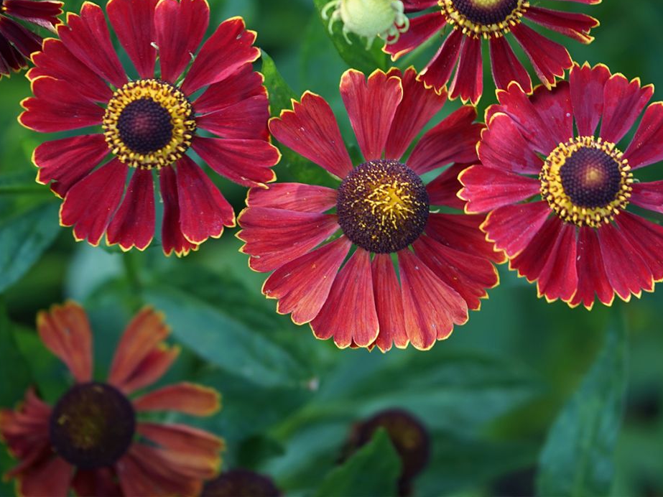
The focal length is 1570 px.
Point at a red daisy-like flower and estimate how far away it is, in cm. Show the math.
Pixel: (373, 218)
Edge pixels: (371, 346), (377, 70)
Span in pixels = √((377 − 371)² + (346 − 70)²) = 276 px
True span ≈ 5.6 cm
Distance from the camera = focal length × true span / span in pixels = 1570 × 5.6 / 276 = 31.9 cm
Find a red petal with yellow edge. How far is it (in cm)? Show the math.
Pixel: (350, 306)
Edge pixels: (340, 347), (363, 249)
Span in pixels = √((363 − 340)² + (347 − 249)²) = 101 px
True span ≈ 2.0 cm
Distance from the camera = focal length × true span / span in pixels = 1570 × 2.0 / 101 = 31.1 cm
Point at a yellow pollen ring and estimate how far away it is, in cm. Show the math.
Pixel: (588, 179)
Edge pixels: (539, 171), (631, 195)
Span in pixels = √((631 − 539)² + (195 − 171)²) = 95 px
True span ≈ 1.9 cm
Distance from the camera = focal length × true span / span in pixels = 1570 × 1.9 / 95 = 31.4 cm
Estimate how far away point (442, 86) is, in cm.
31.4
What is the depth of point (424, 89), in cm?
32.3
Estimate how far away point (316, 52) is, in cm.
36.6
